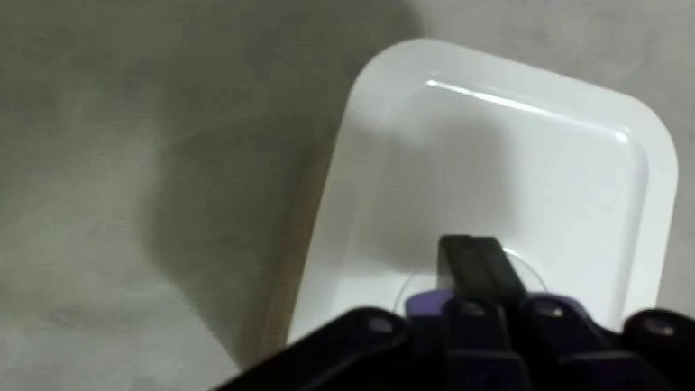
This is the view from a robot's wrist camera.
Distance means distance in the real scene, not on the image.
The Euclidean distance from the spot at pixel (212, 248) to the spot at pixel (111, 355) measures 7.1 centimetres.
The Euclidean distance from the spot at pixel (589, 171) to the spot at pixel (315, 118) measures 17.9 centimetres.
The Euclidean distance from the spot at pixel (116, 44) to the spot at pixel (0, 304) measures 13.8 centimetres.
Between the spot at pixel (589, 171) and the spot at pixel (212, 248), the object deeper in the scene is the spot at pixel (212, 248).
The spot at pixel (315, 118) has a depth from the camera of 34.7 centimetres.
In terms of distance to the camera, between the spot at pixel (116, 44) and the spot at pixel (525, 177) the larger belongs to the spot at pixel (116, 44).
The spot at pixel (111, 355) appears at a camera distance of 32.6 centimetres.
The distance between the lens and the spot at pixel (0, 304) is 31.9 centimetres.
